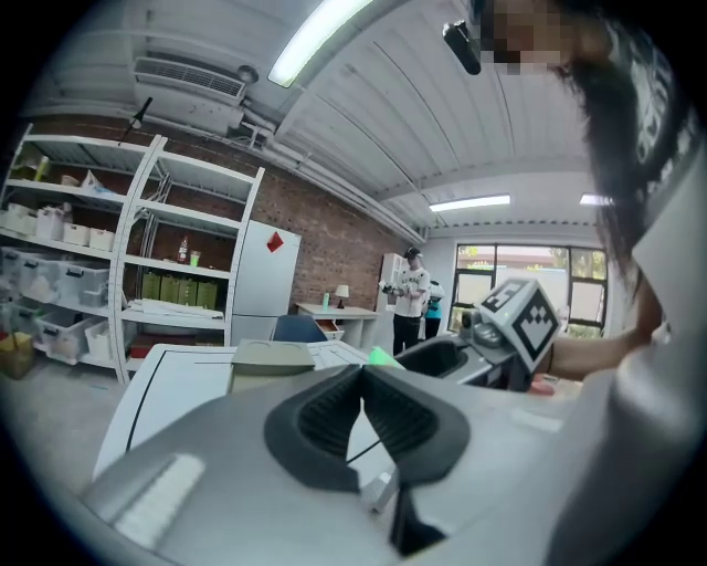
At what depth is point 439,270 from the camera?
3953 mm

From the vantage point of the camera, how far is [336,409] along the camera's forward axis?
7.6cm

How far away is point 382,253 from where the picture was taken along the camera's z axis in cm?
357.7

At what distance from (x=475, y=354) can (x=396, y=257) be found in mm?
3331

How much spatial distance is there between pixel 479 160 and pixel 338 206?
7.326ft

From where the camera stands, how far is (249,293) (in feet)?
4.45

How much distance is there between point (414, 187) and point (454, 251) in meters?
2.26

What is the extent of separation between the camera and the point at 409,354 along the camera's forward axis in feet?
0.72

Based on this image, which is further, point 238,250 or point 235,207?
point 235,207

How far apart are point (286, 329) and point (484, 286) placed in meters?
4.18

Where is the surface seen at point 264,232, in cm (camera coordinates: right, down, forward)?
(-86.5, -46.3, 139.2)

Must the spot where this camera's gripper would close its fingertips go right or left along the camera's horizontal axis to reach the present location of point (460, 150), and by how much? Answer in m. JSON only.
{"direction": "right", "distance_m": 1.262}

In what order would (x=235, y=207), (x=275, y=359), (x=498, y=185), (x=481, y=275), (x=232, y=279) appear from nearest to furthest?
(x=275, y=359) < (x=232, y=279) < (x=235, y=207) < (x=498, y=185) < (x=481, y=275)

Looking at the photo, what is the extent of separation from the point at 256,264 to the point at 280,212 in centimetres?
103.3

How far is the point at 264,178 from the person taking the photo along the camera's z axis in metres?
1.82

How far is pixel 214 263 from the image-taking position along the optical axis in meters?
1.55

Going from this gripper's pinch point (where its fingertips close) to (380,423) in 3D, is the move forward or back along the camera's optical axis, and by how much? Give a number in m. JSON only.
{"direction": "back", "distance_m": 0.032}

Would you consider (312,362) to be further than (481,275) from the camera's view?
No

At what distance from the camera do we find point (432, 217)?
135.40 inches

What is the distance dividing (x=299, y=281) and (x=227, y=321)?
1247mm

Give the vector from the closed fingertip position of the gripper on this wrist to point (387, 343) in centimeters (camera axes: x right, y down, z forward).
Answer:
(52.0, 104.6, 277.7)

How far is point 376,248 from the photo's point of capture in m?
3.42

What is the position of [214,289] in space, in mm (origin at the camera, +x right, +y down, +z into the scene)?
(-1344, 61, 1283)

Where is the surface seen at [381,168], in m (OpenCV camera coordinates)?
(0.364, -1.759, 2.261)

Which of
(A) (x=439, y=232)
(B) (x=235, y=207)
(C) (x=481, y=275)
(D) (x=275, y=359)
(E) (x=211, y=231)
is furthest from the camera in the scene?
(A) (x=439, y=232)

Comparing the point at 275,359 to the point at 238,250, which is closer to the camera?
the point at 275,359

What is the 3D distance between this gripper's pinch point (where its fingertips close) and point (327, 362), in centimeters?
54.5
